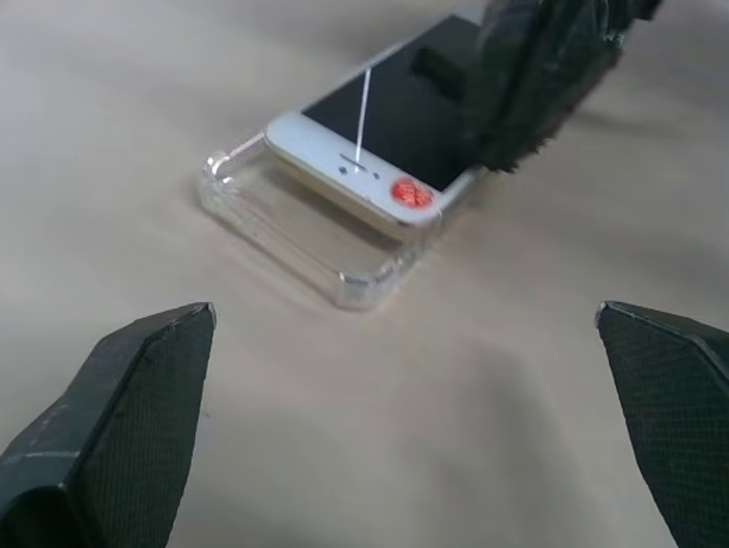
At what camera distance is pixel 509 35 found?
0.14m

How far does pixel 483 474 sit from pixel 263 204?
9.4 centimetres

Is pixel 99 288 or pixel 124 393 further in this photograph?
pixel 99 288

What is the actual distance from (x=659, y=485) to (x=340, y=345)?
7.4cm

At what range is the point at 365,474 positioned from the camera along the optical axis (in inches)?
4.35

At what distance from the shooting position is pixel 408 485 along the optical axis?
11.0 centimetres

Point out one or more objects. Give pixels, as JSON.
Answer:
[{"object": "clear plastic phone case", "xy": [288, 224]}]

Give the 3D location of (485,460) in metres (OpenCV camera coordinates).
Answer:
(0.026, 0.040, 0.115)

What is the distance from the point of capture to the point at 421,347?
0.13 m

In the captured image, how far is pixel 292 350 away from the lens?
130 millimetres

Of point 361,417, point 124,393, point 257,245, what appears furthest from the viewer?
point 257,245

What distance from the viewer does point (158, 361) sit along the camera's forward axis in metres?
0.07

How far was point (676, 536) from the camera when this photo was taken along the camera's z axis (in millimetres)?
76

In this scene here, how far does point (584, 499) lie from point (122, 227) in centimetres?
13.2

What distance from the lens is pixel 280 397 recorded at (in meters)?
0.12

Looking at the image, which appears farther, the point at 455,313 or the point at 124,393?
the point at 455,313

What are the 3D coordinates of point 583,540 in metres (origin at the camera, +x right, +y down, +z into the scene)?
(0.043, 0.053, 0.106)

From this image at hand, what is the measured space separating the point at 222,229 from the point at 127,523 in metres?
0.10
